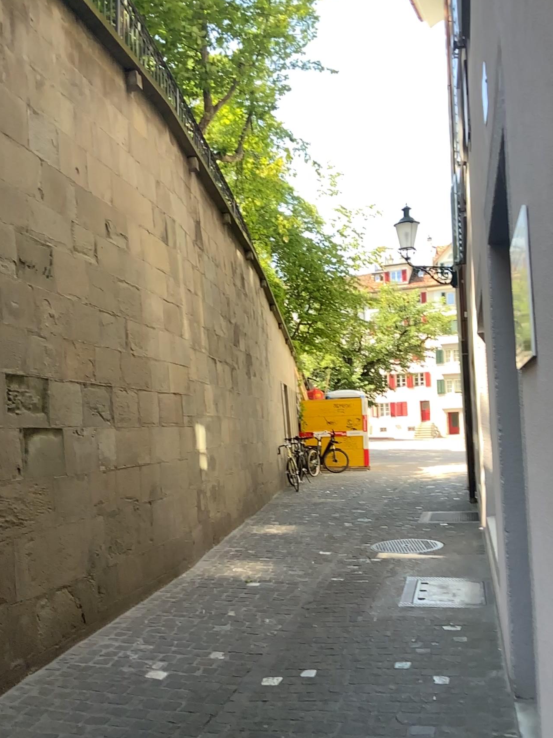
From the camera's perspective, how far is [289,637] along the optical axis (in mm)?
4237

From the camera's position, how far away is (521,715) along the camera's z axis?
2913 mm

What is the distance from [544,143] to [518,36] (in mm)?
422

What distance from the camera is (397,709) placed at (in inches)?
123

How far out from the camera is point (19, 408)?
13.0ft

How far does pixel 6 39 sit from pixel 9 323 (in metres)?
1.81

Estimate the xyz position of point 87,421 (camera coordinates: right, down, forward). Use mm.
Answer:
(-1282, 358, 4731)

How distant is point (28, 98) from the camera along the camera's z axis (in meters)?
4.58

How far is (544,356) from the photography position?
3.48ft

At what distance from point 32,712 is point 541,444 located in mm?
3078

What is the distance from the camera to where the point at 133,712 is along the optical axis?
3.28 meters

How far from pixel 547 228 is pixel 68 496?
3929 millimetres

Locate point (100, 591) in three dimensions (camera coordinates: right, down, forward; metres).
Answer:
(-1.19, 1.50, 4.68)

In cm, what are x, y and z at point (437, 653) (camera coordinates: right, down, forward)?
(88, 156, 380)

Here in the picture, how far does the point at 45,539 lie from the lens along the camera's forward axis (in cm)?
409

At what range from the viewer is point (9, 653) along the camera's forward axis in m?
3.62
